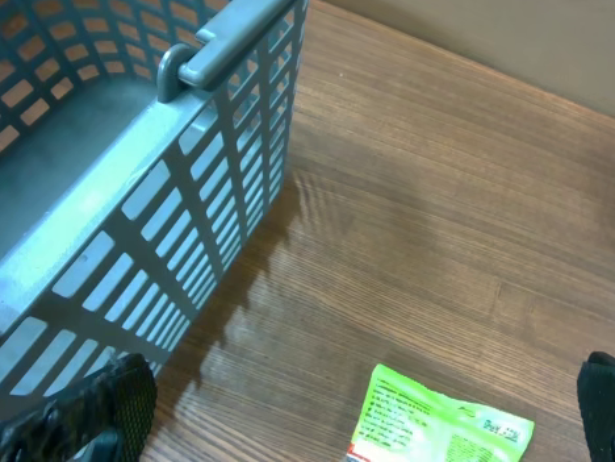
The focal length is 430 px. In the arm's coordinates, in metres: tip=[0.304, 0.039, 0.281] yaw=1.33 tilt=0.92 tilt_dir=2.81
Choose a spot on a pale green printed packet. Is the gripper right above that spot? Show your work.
Pale green printed packet: at (418, 427)
Spot straight below the gripper: (322, 420)
Error right in the image ≈ 0.077 m
Error up in the image ≈ -0.005 m
Image right, in the arm's axes = (cos(yaw), sin(yaw)) = (cos(1.33), sin(1.33)) = (0.238, 0.971)
Image up, in the arm's axes = (-sin(yaw), cos(yaw)) = (-0.971, 0.238)
Move = error right × image right + error up × image up = 0.077 × (0.238, 0.971) + (-0.005) × (-0.971, 0.238) = (0.023, 0.074) m
New position = tip + move = (0.304, 0.039) + (0.023, 0.074) = (0.327, 0.113) m
Distance to move = √(0.023² + 0.074²) = 0.077 m
Lined up (within 0.02 m)? 0.077 ≥ 0.02, so no
